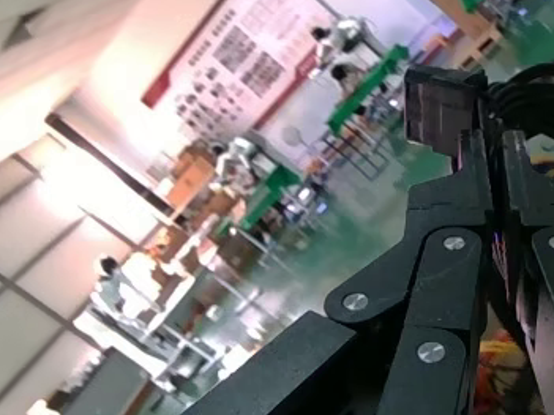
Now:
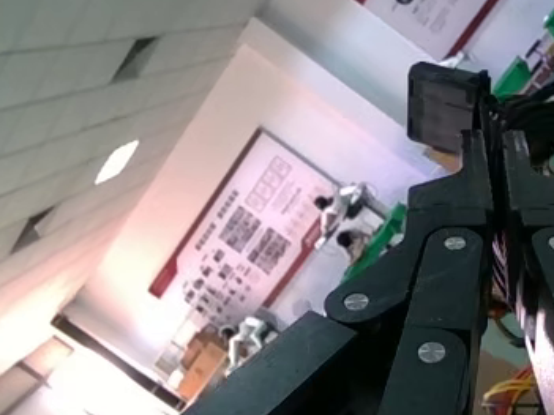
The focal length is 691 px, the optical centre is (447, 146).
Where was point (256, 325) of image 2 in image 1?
[245, 147]
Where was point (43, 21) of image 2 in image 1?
out of view
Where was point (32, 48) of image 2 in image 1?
out of view
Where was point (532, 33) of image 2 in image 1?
out of view
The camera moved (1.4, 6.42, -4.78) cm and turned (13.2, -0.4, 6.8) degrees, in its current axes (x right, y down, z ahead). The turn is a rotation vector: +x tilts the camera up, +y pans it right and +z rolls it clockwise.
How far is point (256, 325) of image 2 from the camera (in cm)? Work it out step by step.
Same point in image 1: (245, 147)
Lens distortion: small
Without the rotation = (245, 147) rotated by (-13.2, 0.4, -6.8) degrees = (255, 333)
Parallax in y = 333 − 325 = 8 px, too small to triangulate
Estimated depth ≈ 962.1 cm
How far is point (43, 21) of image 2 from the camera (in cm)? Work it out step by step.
Same point in image 1: out of view, so can't triangulate
Estimated depth ≈ 493.5 cm
